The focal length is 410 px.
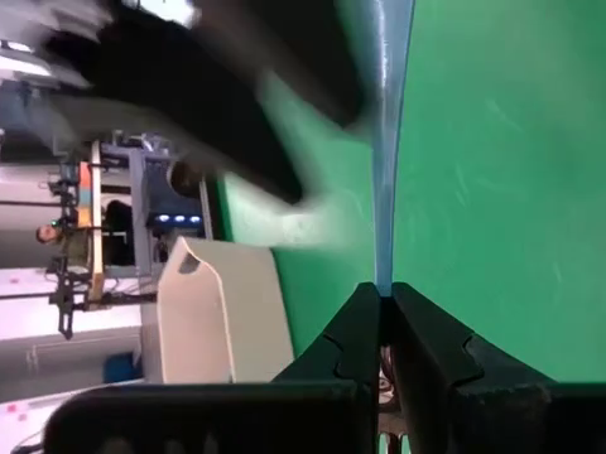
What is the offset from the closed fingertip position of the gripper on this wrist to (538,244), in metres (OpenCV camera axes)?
(0.074, -0.013, 0.050)

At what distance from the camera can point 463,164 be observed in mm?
193

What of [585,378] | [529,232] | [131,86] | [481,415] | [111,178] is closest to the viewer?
[481,415]

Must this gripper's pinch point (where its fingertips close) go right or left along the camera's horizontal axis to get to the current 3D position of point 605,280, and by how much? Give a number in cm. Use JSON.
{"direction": "right", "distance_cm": 8.6}

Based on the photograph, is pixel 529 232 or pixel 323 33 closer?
pixel 323 33

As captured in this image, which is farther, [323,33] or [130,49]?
[130,49]

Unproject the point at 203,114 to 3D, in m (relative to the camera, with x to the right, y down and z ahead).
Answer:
(-0.027, -0.032, 0.118)

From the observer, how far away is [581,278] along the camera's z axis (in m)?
0.142

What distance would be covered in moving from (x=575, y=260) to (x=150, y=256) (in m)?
3.568

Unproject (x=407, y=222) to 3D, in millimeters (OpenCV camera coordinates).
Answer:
(60, -3, 228)

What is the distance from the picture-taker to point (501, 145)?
0.571 ft

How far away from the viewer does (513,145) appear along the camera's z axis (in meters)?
0.169

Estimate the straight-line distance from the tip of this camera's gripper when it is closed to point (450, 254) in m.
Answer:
0.106

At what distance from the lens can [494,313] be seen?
176 millimetres

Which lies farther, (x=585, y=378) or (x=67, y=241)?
(x=67, y=241)

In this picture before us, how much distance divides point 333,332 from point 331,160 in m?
0.236

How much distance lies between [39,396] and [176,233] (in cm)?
197.4

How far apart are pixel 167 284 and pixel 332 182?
0.788 feet

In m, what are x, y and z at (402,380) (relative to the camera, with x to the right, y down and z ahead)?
(0.022, 0.033, 0.086)

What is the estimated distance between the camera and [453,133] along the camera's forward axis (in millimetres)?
199

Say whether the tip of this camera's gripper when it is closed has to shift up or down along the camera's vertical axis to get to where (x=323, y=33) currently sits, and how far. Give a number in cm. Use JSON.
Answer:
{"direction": "up", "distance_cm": 5.4}

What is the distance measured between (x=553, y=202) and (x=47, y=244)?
440.7cm

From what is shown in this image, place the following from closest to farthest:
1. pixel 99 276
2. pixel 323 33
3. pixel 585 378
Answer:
pixel 323 33, pixel 585 378, pixel 99 276

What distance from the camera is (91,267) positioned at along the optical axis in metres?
3.296

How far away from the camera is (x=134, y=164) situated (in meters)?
3.671

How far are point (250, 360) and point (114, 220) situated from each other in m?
3.613

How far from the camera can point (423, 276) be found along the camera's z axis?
216mm
